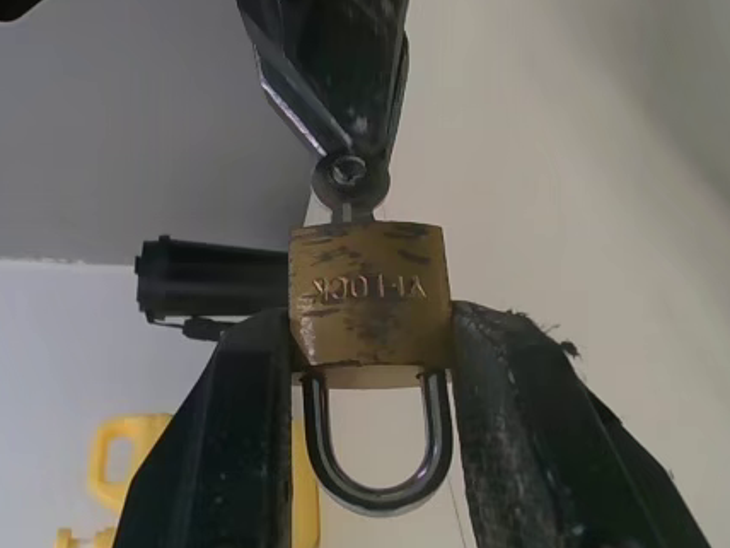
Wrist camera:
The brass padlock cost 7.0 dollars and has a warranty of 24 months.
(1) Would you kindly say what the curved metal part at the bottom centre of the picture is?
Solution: It is the U-shaped shackle of the padlock.
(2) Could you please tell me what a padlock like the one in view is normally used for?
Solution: Securing doors, gates or boxes
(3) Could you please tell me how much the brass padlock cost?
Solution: The brass padlock cost 7.0 dollars.
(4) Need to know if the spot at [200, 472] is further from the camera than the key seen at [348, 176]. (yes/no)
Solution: No
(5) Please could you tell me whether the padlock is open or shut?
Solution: The padlock is shut.
